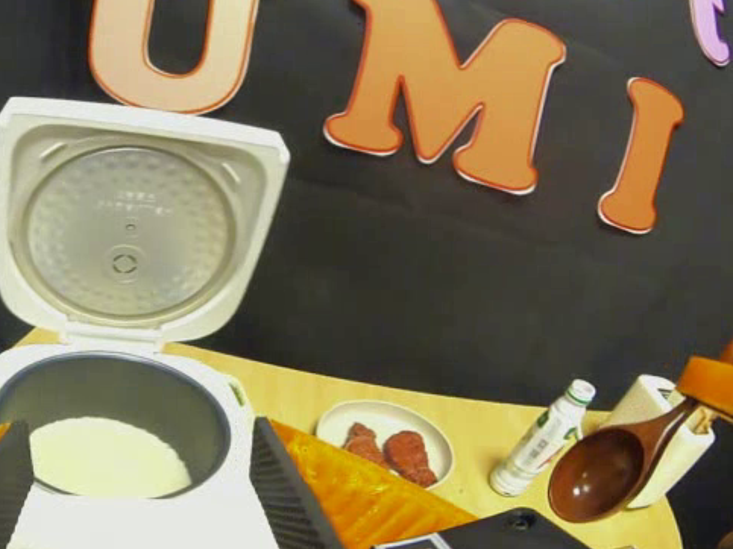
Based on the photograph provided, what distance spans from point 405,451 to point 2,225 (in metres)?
0.578

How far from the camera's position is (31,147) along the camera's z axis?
281 mm

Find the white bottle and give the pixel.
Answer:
(541, 440)

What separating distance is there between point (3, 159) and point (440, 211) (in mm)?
612

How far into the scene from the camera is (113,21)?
60.5 cm

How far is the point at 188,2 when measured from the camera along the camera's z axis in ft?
1.980

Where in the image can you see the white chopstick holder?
[665,475]

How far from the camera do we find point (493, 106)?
691 millimetres

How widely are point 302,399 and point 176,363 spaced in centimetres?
29.8

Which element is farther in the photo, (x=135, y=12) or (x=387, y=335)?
(x=387, y=335)

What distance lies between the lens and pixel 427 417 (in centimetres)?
75.9

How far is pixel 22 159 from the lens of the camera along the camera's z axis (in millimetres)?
283

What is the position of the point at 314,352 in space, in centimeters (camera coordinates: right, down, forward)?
(-8.5, 15.3, 84.3)

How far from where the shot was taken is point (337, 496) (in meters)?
0.112

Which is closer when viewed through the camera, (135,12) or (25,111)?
(25,111)

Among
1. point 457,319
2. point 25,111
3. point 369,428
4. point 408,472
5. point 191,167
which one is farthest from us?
point 457,319

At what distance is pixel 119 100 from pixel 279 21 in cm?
30.2

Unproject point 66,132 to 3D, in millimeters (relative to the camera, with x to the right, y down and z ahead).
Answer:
(-211, -120, 287)

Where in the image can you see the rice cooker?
(125, 508)

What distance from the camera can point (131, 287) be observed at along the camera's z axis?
1.337 ft

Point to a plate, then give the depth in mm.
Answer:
[345,422], 672 mm
